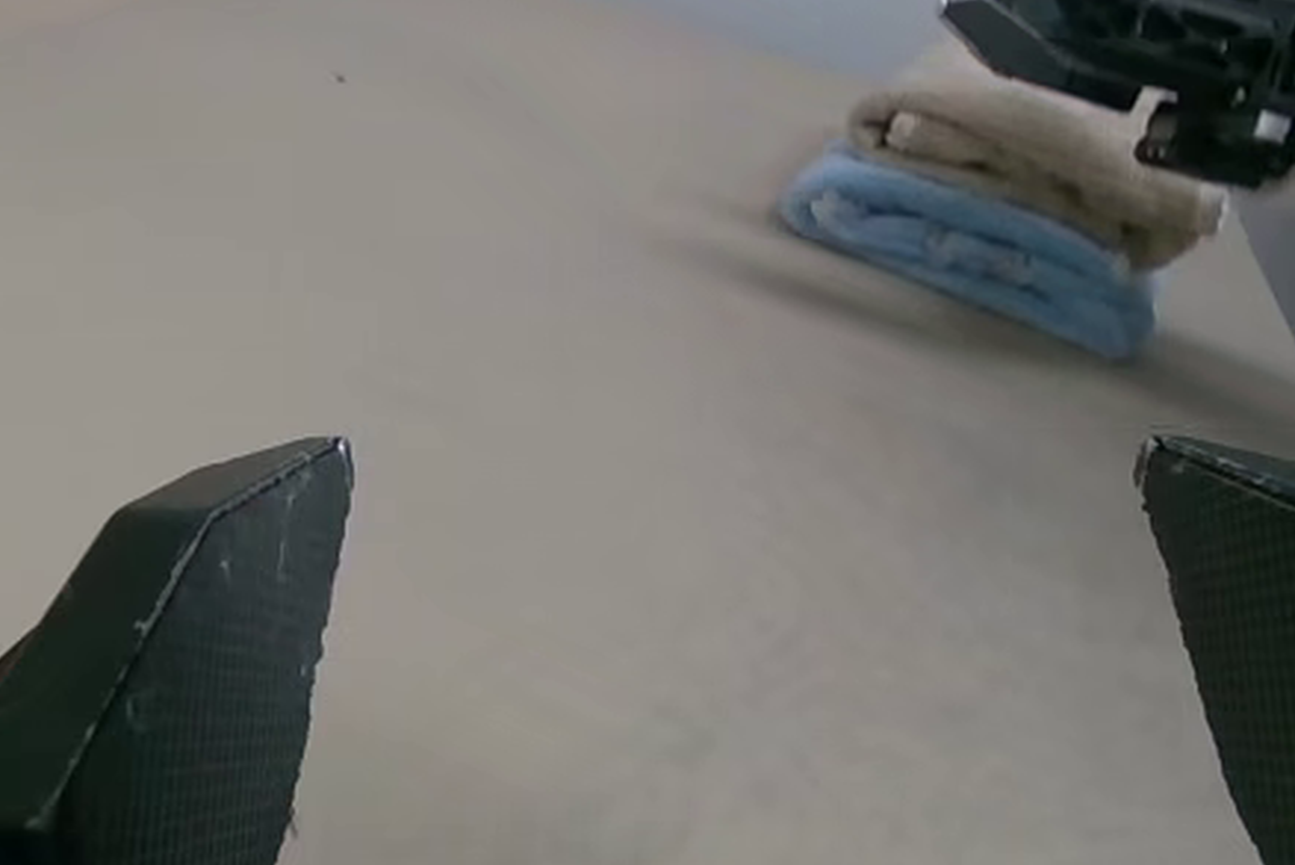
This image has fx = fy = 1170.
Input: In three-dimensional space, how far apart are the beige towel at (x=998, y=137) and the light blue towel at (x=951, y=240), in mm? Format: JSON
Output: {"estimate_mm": 43}
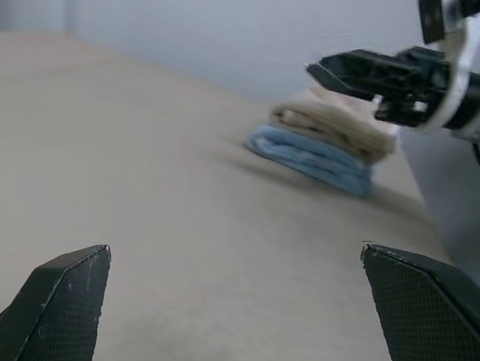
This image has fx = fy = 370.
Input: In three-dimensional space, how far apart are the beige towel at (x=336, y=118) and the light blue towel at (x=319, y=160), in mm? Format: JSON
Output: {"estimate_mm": 50}
